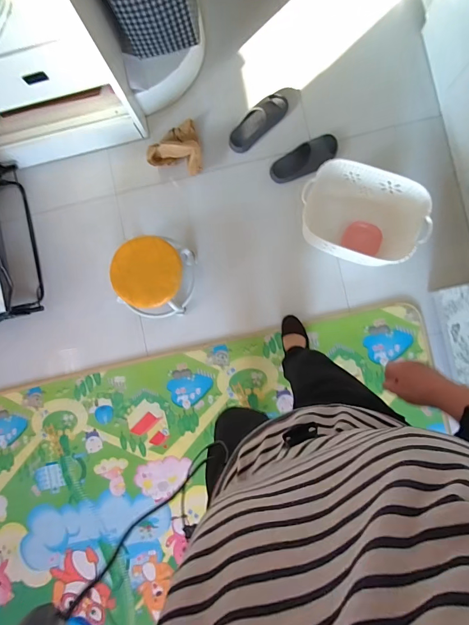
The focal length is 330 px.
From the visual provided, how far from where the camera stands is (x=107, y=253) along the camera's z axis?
1305 millimetres

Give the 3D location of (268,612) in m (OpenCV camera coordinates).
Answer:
(0.019, 0.165, 0.181)

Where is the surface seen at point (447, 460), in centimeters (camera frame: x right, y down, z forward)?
(14.2, 9.8, 21.9)

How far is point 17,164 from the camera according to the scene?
50.75 inches

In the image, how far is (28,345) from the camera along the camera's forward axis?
1390 mm

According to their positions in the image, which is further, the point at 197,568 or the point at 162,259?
the point at 162,259

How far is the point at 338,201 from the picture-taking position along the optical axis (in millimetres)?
1179

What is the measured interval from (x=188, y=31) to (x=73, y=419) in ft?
4.865

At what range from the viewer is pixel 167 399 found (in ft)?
4.161

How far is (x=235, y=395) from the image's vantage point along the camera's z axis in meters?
1.241

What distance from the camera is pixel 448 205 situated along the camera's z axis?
49.14 inches

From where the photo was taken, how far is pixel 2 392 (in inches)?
51.40

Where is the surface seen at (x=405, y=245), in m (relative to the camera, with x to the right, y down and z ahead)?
(0.587, -0.230, 1.127)

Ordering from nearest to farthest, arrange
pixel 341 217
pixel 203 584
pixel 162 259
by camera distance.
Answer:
pixel 203 584 → pixel 162 259 → pixel 341 217

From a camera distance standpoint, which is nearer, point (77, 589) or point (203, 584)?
point (203, 584)

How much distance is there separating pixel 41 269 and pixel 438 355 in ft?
5.128

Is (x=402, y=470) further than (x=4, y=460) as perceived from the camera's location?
No

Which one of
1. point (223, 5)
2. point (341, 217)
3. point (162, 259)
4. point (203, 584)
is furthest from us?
point (223, 5)

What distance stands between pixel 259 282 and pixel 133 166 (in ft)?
2.235

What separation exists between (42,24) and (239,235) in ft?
2.600

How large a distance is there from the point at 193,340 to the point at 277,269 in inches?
16.59

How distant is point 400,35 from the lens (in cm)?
120.4

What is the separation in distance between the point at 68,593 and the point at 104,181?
1589 millimetres
